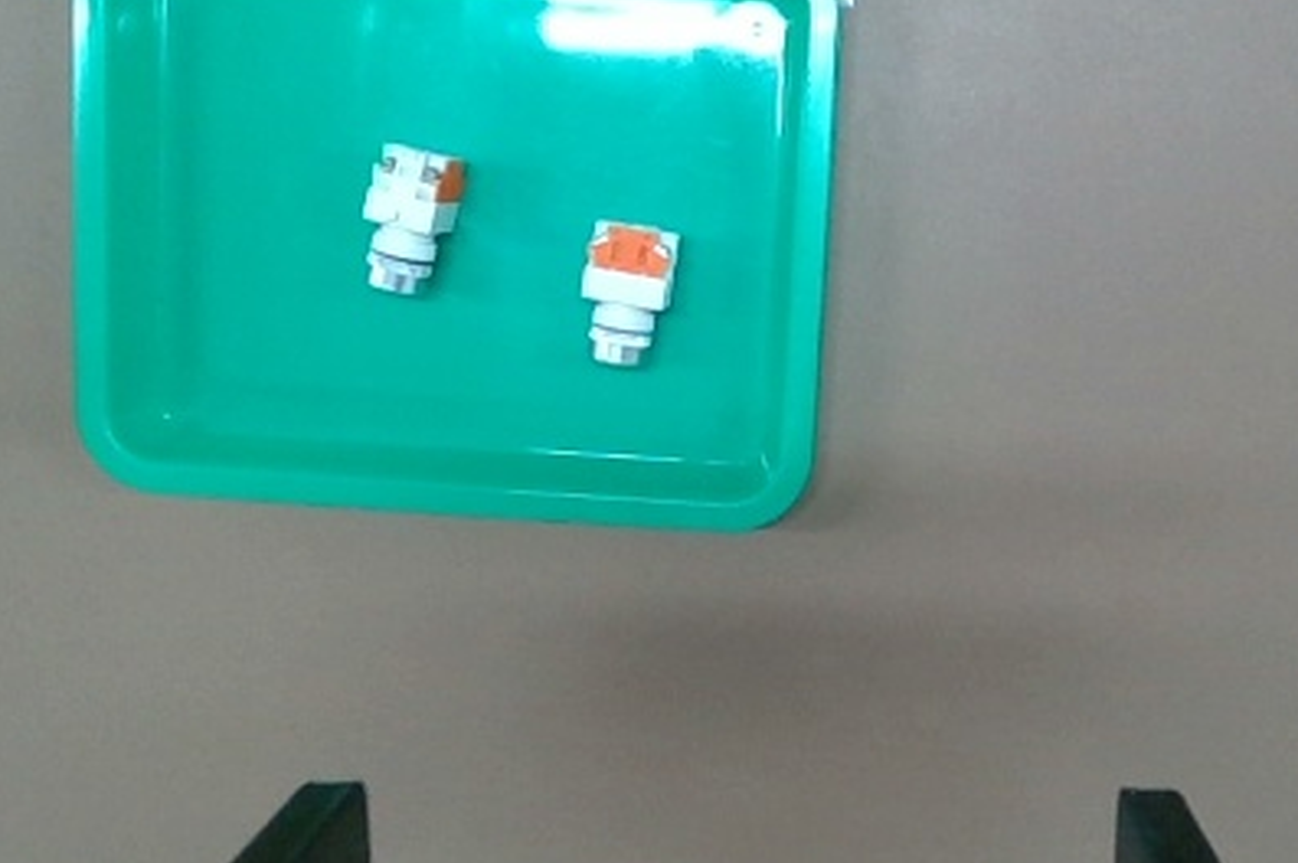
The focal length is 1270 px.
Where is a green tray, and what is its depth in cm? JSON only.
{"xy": [626, 70], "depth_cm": 56.8}
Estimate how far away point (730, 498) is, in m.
0.569
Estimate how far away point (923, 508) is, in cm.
59.6
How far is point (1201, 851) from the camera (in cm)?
13.2
